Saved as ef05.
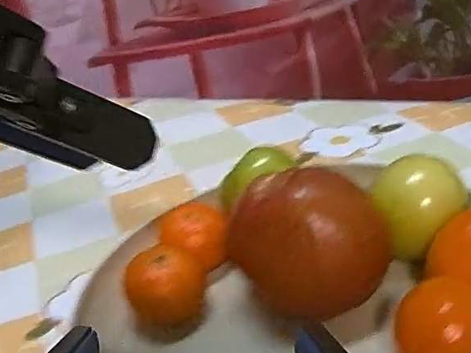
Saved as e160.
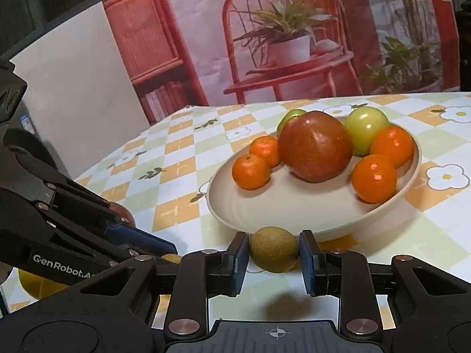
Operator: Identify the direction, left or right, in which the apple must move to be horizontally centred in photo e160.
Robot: left
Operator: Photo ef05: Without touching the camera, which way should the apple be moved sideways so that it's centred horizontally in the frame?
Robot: left
